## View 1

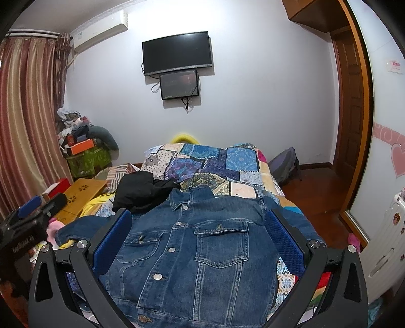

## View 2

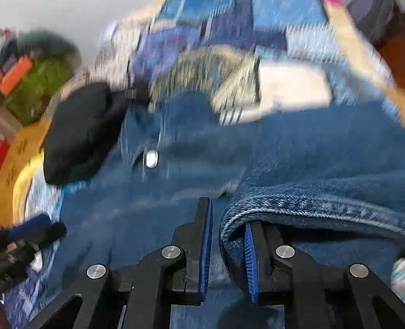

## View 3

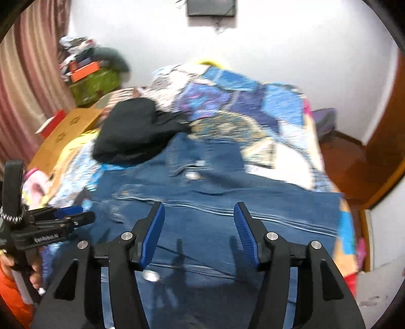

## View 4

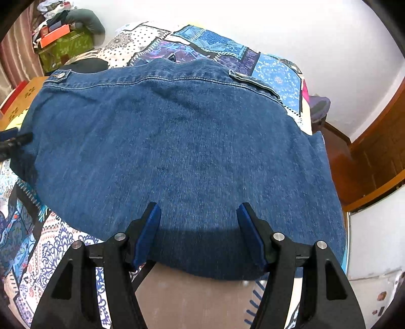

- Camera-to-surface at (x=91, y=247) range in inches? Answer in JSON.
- {"result_in": 2.4}
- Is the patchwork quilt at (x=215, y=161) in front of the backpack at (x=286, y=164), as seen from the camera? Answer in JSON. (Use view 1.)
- {"result": true}
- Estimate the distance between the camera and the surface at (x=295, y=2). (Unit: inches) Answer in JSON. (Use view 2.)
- {"result_in": 20.2}
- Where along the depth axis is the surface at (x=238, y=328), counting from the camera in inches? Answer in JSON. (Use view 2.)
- {"result_in": 5.2}
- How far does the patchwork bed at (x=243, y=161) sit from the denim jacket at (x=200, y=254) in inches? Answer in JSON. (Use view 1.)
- {"result_in": 28.5}
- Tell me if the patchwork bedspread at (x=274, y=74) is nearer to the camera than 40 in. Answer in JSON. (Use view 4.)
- {"result": true}
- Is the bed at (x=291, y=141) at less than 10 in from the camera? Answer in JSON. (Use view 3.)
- {"result": false}
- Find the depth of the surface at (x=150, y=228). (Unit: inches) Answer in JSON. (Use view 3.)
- {"result_in": 3.3}
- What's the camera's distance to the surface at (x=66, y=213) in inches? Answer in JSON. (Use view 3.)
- {"result_in": 7.2}
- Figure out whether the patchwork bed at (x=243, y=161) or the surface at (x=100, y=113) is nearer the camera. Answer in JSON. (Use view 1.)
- {"result": "patchwork bed at (x=243, y=161)"}
